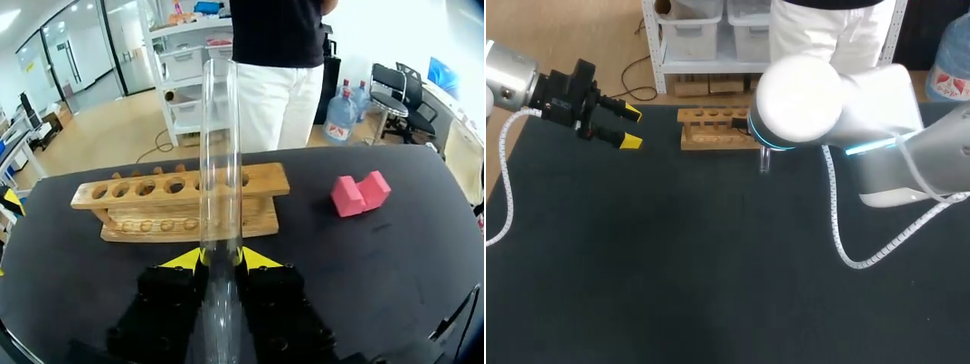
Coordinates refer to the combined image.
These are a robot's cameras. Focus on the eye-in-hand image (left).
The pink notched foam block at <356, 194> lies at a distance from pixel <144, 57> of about 136.7 inches.
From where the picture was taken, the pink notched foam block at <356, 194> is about 8.5 inches away.
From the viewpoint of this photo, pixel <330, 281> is 7.2 inches away.
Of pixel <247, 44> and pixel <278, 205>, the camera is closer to pixel <278, 205>.
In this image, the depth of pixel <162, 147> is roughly 64.5 inches.
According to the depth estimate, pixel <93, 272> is 7.1 inches from the camera.
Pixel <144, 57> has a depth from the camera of 93.8 inches.
